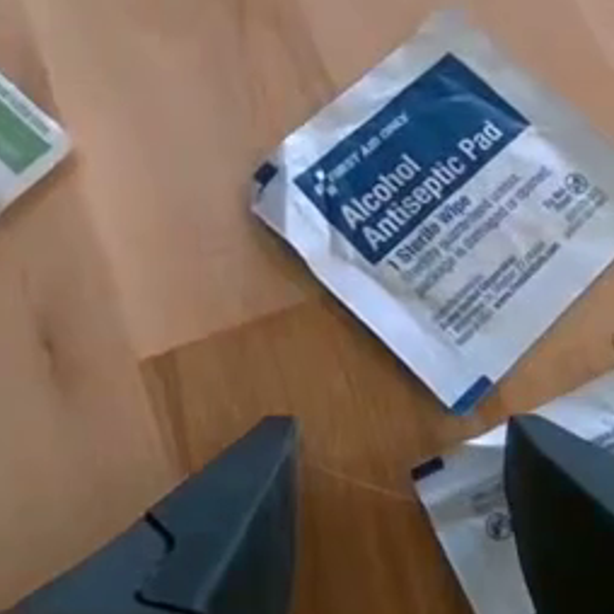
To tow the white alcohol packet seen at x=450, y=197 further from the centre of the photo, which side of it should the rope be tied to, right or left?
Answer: right
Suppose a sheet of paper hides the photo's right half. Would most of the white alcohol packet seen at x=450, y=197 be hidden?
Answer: yes
